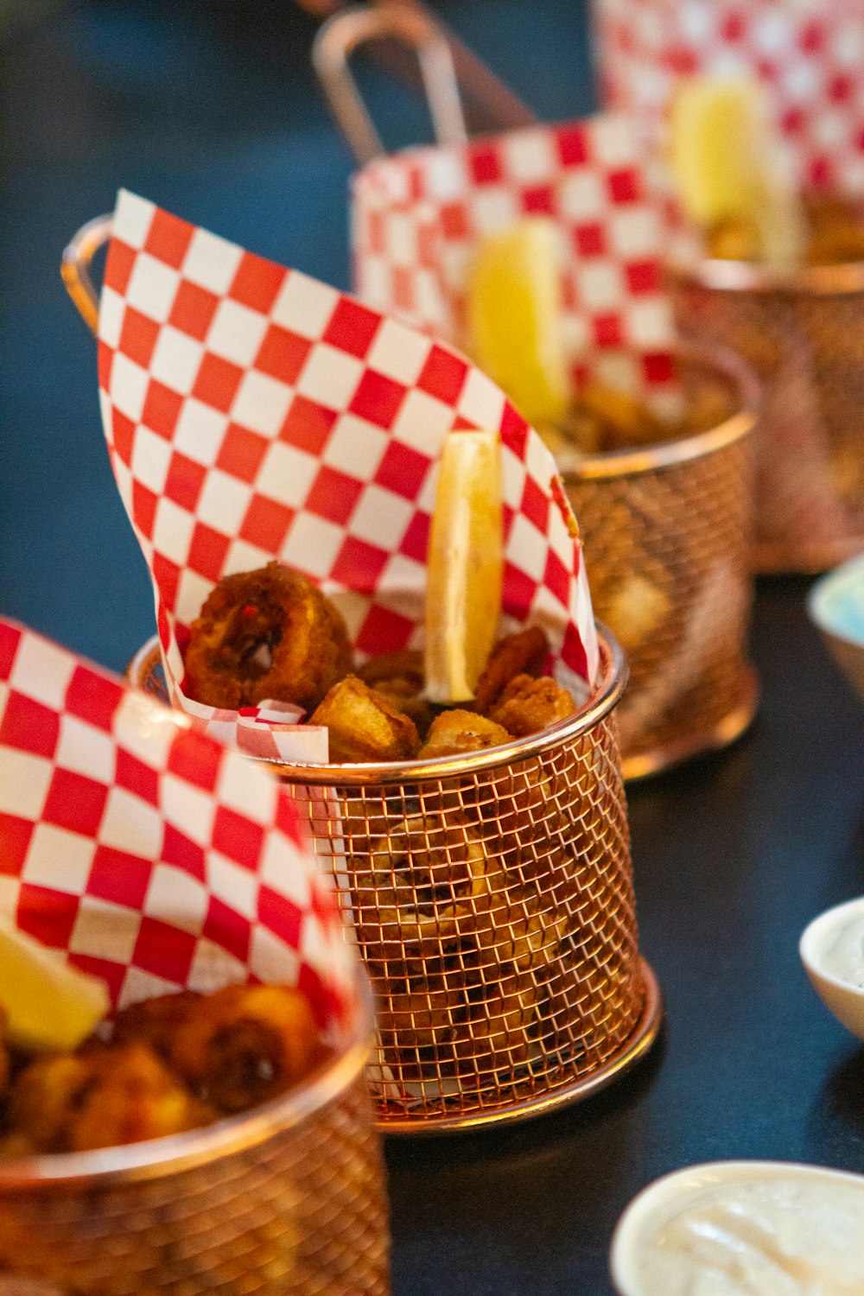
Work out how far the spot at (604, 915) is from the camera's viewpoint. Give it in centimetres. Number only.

51.4

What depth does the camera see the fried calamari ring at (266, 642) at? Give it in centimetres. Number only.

54.4

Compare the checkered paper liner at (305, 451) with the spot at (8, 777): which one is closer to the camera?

spot at (8, 777)

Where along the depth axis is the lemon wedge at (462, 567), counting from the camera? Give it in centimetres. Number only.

54.3

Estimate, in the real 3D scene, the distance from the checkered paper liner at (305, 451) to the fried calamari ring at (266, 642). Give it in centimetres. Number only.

5.3

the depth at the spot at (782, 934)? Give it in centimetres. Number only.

59.1

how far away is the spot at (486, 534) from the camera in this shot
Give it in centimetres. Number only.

54.4

